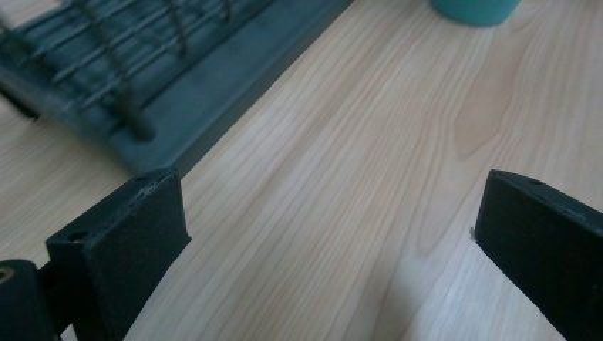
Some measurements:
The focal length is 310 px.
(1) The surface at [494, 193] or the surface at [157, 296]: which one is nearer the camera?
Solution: The surface at [494, 193]
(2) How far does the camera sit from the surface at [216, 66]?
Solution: 15.9 cm
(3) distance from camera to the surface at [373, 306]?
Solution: 12.0 cm
